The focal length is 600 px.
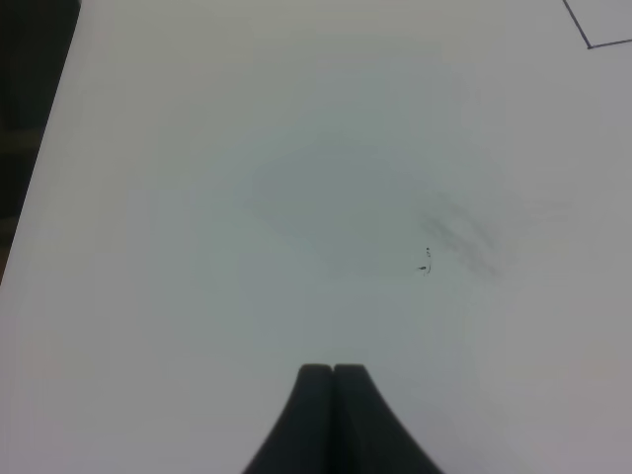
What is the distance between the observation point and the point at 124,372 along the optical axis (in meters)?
0.364

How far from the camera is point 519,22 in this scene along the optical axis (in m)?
0.495

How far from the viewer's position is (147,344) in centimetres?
37.4

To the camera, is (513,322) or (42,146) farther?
(42,146)

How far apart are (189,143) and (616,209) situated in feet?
1.000

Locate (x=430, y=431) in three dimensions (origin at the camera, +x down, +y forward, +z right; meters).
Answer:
(0.107, 0.327, 0.062)

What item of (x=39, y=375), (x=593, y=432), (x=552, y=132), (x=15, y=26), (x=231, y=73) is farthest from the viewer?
(x=15, y=26)

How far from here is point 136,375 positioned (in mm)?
363

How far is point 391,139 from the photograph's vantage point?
444 mm

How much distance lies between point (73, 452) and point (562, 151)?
36.2cm

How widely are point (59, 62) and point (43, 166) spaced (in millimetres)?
126

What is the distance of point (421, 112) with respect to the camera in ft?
1.494

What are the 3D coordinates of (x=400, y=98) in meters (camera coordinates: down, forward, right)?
(-0.105, 0.466, 0.066)

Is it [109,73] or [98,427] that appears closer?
[98,427]

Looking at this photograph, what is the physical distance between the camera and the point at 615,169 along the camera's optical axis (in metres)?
0.402

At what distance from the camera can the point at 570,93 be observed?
17.51 inches

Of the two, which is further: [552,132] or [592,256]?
[552,132]

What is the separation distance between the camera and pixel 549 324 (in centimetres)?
35.1

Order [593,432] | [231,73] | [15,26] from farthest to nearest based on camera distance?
[15,26]
[231,73]
[593,432]

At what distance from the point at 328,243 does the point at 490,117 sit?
0.156m

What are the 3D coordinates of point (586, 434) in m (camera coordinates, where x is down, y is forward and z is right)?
(0.105, 0.315, 0.141)

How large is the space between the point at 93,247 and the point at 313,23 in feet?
0.897

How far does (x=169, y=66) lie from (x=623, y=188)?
36.7 centimetres
